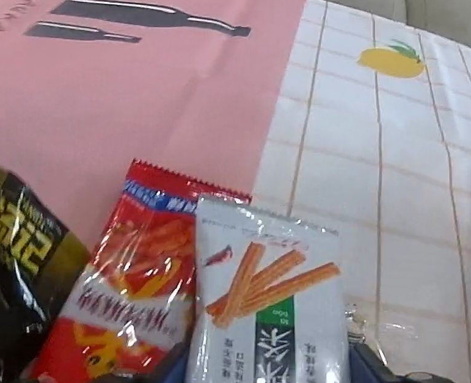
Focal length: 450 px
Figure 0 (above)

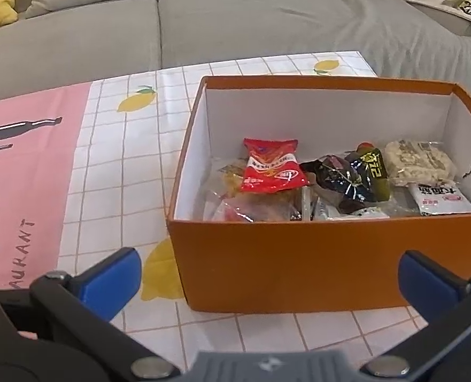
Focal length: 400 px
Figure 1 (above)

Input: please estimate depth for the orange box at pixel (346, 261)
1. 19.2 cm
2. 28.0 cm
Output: 2
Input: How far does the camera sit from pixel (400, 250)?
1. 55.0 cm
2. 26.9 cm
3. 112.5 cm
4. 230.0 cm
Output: 2
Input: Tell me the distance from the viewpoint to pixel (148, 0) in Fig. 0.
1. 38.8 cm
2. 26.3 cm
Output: 1
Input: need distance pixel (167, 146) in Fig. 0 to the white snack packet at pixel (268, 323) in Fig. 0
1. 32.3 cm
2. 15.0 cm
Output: 2
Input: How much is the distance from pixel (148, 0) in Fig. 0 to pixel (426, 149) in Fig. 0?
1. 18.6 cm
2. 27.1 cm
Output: 2
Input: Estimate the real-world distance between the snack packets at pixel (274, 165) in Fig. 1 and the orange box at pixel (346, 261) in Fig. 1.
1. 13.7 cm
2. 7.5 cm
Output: 1
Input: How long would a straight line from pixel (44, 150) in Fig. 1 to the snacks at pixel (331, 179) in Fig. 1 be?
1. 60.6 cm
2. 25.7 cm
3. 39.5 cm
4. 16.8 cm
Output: 3
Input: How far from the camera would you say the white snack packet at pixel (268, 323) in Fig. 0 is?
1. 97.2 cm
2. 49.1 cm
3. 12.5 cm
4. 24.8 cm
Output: 3
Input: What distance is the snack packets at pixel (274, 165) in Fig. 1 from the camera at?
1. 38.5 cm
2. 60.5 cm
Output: 1
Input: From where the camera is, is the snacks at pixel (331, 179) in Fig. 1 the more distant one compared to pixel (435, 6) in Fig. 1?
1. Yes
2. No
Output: 2
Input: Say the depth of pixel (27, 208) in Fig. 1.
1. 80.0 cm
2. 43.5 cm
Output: 2
